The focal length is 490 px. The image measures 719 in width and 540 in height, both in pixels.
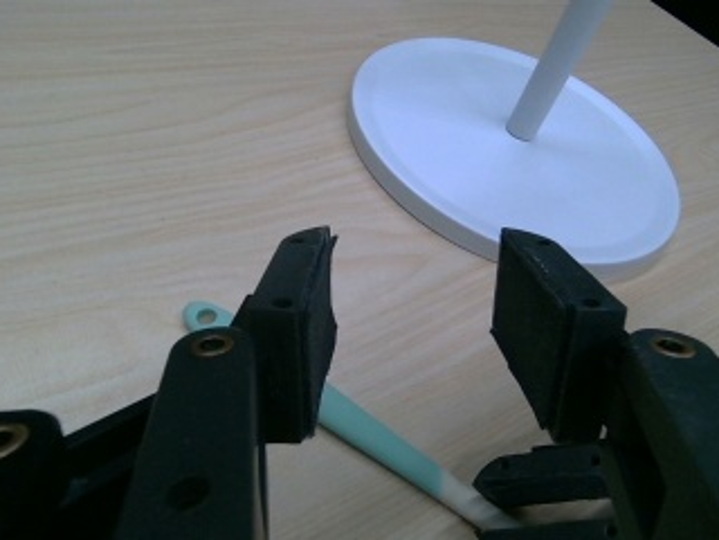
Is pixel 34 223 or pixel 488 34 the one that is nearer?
pixel 34 223

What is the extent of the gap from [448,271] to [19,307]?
6.61 inches

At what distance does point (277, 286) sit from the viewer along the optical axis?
8.4 cm

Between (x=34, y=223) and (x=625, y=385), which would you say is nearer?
(x=625, y=385)

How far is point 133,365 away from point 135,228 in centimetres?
6.3

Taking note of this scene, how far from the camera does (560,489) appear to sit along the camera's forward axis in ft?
0.484

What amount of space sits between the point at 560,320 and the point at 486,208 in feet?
0.561

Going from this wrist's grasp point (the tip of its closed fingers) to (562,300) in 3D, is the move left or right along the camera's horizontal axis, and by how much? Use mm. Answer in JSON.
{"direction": "right", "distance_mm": 18}

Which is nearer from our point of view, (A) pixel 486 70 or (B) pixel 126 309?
(B) pixel 126 309

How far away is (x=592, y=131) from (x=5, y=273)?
12.77 inches

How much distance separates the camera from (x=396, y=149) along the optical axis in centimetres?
25.6

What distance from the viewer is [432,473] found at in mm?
161

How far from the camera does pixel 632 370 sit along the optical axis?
7.0 centimetres

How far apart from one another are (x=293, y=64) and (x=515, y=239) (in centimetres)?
24.8

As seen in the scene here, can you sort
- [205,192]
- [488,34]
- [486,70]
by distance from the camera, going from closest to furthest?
[205,192] → [486,70] → [488,34]

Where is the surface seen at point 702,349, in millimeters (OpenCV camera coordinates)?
(51, 12, 70)

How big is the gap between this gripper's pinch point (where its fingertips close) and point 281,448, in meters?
0.087

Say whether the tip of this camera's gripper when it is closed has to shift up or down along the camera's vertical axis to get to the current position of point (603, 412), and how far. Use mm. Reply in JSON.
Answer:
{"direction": "down", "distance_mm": 22}

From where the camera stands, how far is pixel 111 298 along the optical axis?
18.3 cm

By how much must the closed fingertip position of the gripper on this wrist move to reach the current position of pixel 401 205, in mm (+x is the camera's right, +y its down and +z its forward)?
(6, -34, 135)

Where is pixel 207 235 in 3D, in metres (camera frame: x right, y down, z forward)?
(-0.064, -0.015, 0.210)

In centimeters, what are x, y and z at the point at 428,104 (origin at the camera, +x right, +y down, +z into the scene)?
(4.1, -9.8, 28.9)

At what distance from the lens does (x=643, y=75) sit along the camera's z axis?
41.8 cm

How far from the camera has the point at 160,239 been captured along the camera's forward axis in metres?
0.204

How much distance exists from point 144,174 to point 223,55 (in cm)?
11.2

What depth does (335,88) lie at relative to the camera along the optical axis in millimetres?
298

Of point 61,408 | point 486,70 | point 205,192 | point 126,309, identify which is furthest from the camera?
point 486,70
